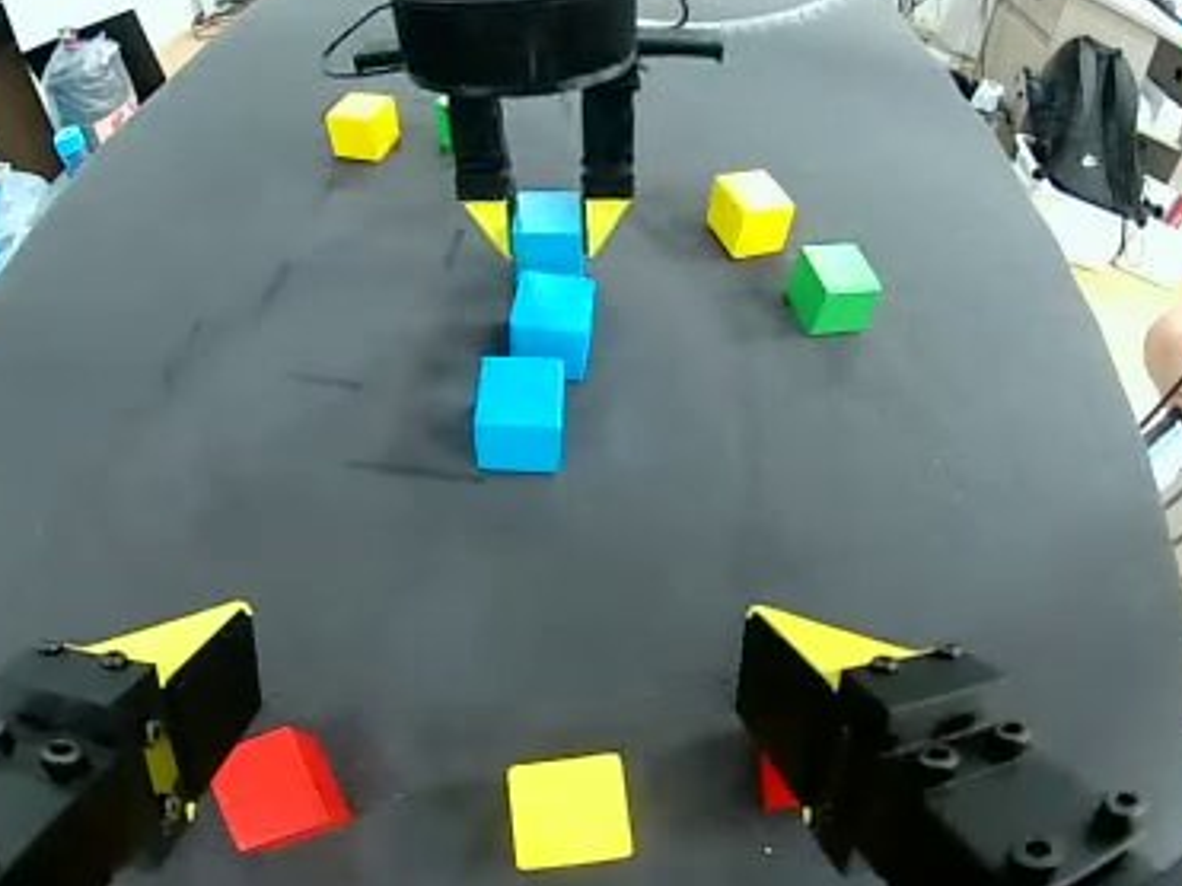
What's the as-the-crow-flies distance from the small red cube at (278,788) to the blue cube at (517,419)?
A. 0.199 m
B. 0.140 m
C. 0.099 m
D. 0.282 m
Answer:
B
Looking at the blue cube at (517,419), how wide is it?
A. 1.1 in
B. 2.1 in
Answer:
A
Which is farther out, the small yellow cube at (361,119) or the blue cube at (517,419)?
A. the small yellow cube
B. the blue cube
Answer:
A
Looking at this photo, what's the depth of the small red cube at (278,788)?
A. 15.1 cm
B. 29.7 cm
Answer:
A
